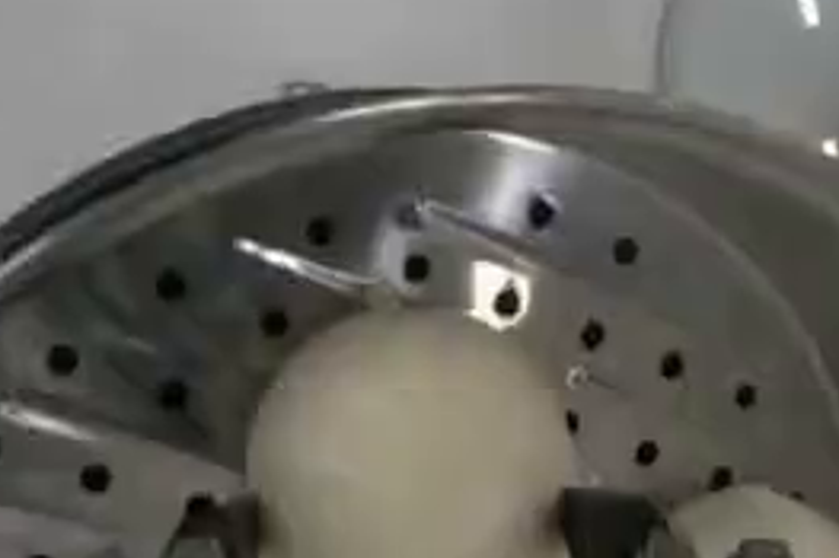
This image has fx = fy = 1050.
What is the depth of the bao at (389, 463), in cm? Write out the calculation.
Real size ≈ 6.3 cm
Endpoints: (247, 463), (575, 463)
Size in pixels = 575 - 247 = 328 px
Distance from the camera = focal length × real size / size in pixels = 1050 × 6.3 / 328 = 20.2 cm
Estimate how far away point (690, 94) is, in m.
0.42
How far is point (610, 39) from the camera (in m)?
0.41
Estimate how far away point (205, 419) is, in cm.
23.6
